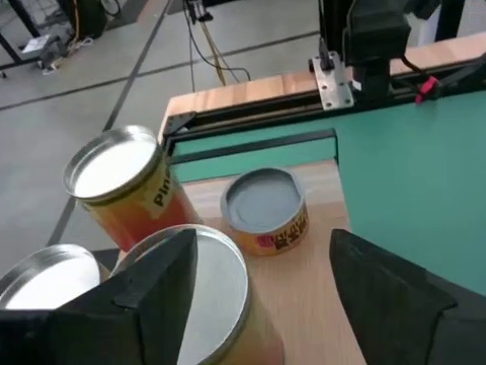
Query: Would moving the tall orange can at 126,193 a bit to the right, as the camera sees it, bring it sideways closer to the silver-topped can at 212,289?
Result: Yes.
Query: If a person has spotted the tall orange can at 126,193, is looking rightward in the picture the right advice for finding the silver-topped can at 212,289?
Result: Yes.
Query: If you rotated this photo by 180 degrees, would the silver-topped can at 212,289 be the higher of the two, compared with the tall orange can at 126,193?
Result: Yes.
